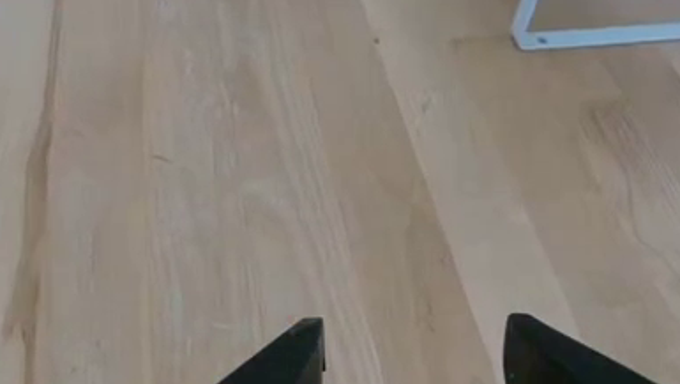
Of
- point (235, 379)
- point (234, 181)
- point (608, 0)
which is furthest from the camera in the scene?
point (608, 0)

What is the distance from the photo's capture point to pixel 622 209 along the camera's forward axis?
0.969ft

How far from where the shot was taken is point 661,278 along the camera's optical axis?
0.271 m

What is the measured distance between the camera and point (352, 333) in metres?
0.246

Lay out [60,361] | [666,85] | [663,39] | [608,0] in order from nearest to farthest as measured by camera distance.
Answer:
1. [60,361]
2. [666,85]
3. [663,39]
4. [608,0]

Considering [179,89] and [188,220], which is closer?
[188,220]

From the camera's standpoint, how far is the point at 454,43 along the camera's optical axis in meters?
0.369

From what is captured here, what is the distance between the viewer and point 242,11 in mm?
377

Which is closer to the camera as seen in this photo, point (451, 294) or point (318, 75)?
point (451, 294)

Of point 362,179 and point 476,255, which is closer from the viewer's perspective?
point 476,255

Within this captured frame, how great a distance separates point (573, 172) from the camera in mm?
309

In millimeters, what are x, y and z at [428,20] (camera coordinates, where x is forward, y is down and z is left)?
(381, -111, -58)

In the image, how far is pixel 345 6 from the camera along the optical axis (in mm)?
385

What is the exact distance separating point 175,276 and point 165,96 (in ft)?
0.381

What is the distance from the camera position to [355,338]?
0.244 metres

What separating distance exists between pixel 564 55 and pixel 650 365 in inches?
8.07

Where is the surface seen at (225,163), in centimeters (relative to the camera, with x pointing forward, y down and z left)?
(30.0, -1.4, 5.9)

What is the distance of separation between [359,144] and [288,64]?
74 mm

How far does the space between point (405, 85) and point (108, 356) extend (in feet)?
0.709

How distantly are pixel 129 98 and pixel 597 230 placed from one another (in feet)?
0.852

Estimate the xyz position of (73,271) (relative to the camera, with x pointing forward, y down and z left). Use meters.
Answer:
(0.257, 0.036, 0.120)

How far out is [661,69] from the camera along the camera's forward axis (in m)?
0.366

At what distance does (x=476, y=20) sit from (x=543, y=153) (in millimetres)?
117
